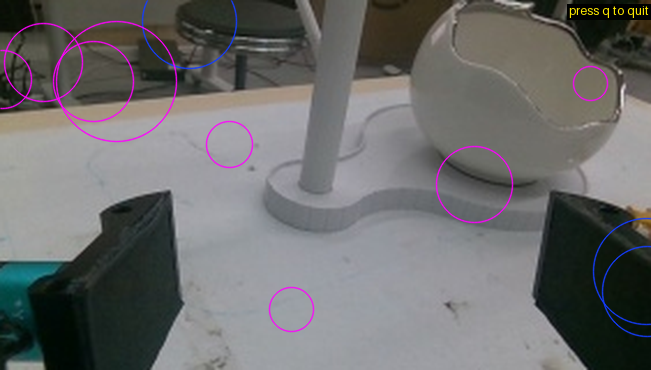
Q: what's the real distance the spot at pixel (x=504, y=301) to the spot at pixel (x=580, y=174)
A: around 17.0 cm
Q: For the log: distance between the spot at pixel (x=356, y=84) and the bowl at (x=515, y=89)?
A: around 25.6 cm
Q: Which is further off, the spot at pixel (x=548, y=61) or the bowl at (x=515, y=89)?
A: the spot at pixel (x=548, y=61)
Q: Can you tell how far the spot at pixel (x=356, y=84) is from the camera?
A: around 52.2 cm
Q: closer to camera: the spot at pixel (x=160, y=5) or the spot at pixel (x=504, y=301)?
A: the spot at pixel (x=504, y=301)
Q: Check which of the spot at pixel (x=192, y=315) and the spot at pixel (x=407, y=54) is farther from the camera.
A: the spot at pixel (x=407, y=54)
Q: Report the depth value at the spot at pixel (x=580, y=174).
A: around 38.0 cm
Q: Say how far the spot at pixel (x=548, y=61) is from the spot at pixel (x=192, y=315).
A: around 30.2 cm
